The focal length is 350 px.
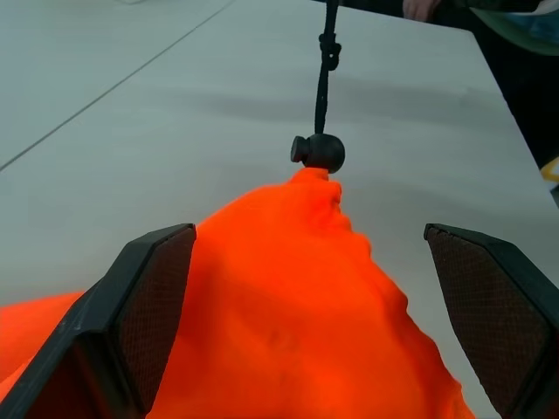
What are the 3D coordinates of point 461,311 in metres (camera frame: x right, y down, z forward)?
(0.046, 0.026, 0.088)

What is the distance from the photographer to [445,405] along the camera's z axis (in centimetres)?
9.4

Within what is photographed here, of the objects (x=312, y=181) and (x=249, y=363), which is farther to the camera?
(x=312, y=181)

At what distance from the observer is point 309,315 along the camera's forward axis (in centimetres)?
9.5

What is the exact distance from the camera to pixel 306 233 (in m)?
0.11

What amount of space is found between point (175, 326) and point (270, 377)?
2.7 cm

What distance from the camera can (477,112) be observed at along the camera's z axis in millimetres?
367

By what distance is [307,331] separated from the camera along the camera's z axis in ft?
0.31

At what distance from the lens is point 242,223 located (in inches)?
4.45

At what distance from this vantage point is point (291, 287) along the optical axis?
9.9 cm

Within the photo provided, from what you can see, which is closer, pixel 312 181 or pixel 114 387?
pixel 114 387

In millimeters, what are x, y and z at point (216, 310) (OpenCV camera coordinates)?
(-18, 28, 96)

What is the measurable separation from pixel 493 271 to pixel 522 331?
0.01 meters

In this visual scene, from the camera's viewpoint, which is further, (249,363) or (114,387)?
(249,363)

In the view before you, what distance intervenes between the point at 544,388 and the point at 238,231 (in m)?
0.08

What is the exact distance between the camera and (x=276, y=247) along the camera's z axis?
10.6 cm

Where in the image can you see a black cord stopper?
[319, 152]
